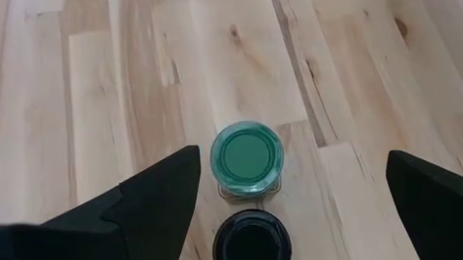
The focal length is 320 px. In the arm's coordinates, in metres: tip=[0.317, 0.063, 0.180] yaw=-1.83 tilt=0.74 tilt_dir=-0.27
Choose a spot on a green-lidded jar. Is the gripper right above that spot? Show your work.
Green-lidded jar: pixel (248, 150)
Going straight down, the gripper lands at: (275, 205)
Error right in the picture ≈ -0.021 m
Error up in the picture ≈ 0.024 m
Picture right, in the arm's axes = (cos(yaw), sin(yaw)) = (cos(-1.83), sin(-1.83)) = (-0.256, -0.967)
Picture up, in the arm's axes = (-sin(yaw), cos(yaw)) = (0.967, -0.256)
Move = error right × picture right + error up × picture up = -0.021 × (-0.256, -0.967) + 0.024 × (0.967, -0.256) = (0.029, 0.014) m
Goal = tip + move = (0.317, 0.063) + (0.029, 0.014) = (0.346, 0.077) m
Distance to move = √(0.029² + 0.014²) = 0.032 m
Lined up (within 0.02 m)? 0.032 ≥ 0.02, so no
